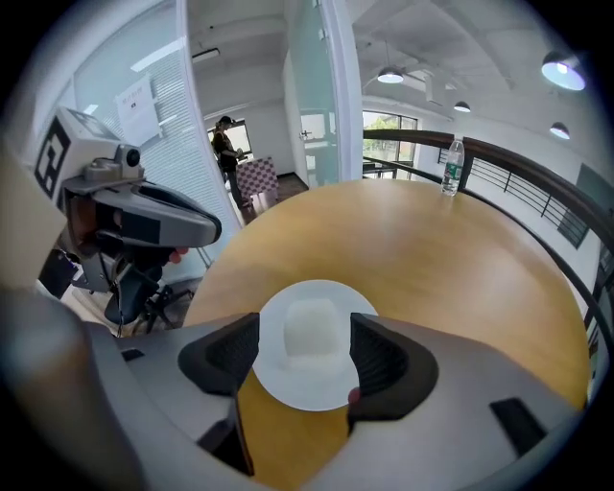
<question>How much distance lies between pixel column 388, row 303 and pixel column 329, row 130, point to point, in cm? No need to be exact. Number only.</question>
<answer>123</answer>
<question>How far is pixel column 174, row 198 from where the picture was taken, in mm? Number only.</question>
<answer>113</answer>
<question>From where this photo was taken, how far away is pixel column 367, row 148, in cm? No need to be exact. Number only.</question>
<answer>410</answer>
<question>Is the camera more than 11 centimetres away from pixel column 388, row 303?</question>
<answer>yes</answer>
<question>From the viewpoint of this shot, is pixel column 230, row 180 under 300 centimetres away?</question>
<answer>yes</answer>
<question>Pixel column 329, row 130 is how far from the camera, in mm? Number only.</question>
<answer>948</answer>
